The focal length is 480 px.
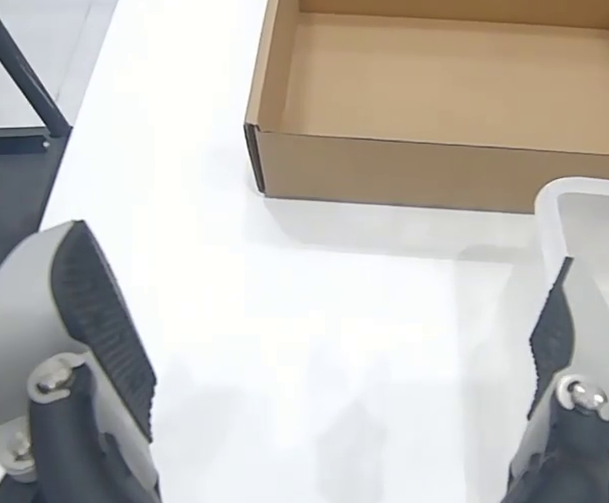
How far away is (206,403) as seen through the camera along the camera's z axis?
265mm

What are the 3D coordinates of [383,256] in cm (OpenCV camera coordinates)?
(5.0, 0.3, 30.9)

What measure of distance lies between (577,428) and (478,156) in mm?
220

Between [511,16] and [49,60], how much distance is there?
1.368m

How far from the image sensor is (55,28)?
142.1cm

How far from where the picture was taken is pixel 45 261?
0.092 meters

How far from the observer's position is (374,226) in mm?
319

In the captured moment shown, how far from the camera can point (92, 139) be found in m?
0.358

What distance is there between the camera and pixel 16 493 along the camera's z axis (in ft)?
0.267

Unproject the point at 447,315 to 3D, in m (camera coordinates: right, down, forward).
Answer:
(0.086, 0.038, 0.290)

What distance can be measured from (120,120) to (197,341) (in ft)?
0.631

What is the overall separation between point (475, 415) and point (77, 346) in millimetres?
233

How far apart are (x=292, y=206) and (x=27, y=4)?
164.1 cm

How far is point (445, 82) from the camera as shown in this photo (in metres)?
0.380

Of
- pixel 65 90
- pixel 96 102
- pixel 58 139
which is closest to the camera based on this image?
pixel 96 102

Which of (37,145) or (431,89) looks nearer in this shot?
(431,89)

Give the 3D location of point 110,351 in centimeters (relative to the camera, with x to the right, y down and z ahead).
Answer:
(-4.0, 2.1, 9.8)

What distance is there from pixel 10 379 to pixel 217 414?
0.616ft

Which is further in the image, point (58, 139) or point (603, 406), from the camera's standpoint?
point (58, 139)

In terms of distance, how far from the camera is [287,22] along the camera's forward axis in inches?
14.35

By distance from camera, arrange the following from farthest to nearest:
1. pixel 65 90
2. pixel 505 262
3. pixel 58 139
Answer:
pixel 65 90 > pixel 58 139 > pixel 505 262

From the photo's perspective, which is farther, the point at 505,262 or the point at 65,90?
the point at 65,90

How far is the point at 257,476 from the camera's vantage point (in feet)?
0.808
